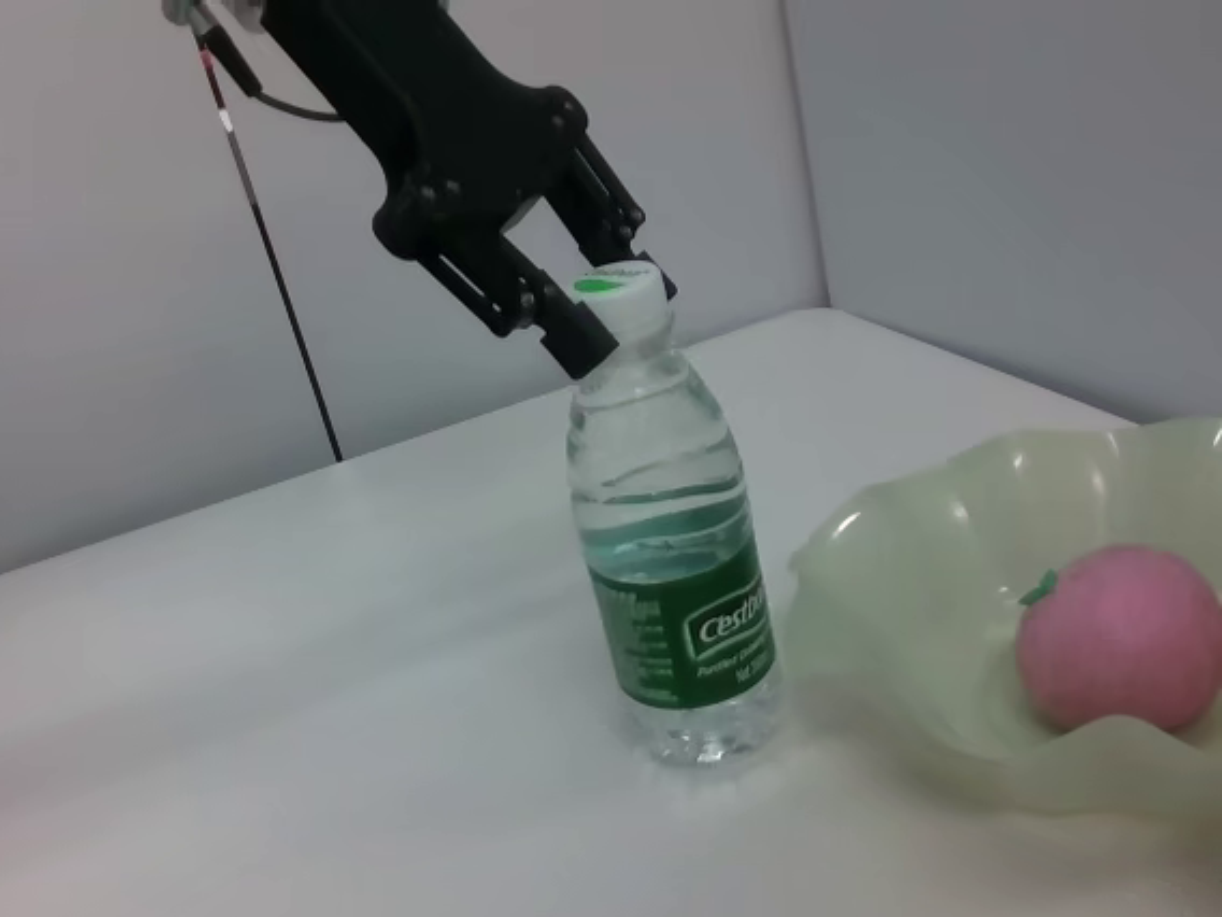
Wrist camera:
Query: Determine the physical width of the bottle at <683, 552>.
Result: 58mm.
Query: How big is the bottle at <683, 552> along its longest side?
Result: 183mm.
